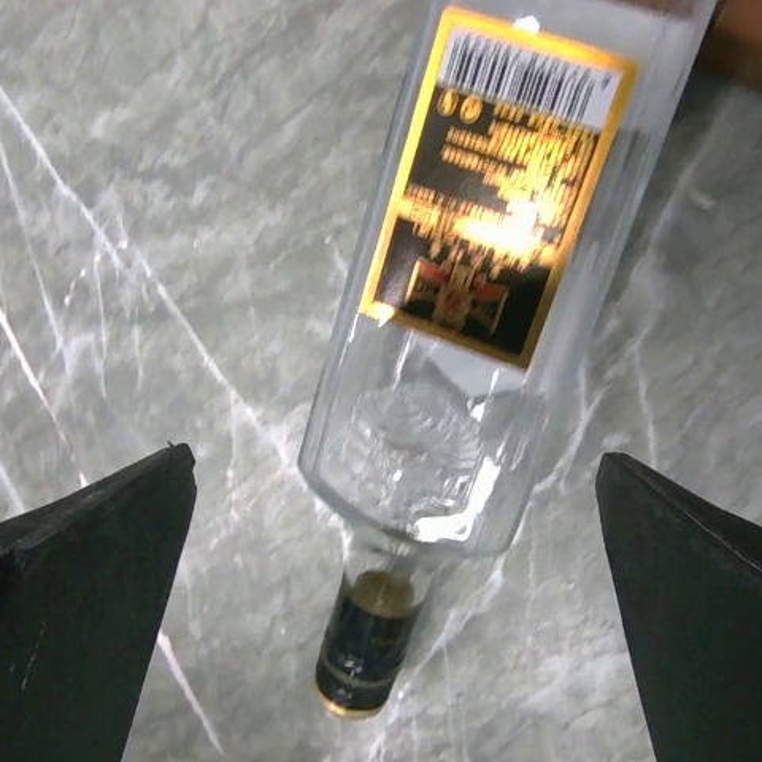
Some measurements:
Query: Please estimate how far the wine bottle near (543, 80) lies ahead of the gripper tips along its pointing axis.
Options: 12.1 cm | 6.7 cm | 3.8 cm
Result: 6.7 cm
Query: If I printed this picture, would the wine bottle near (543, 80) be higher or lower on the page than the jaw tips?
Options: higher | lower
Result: higher
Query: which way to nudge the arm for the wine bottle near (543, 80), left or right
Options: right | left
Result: right
